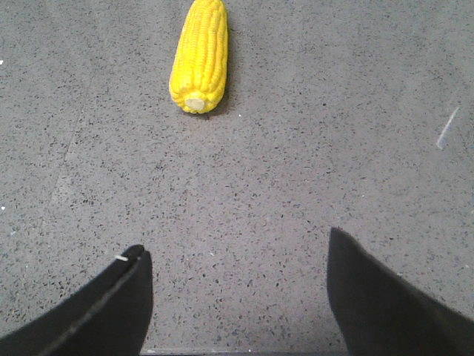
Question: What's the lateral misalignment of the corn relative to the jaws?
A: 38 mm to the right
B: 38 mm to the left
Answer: B

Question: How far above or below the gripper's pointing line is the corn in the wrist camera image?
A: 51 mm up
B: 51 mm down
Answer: A

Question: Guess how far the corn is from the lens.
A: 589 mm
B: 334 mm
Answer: B

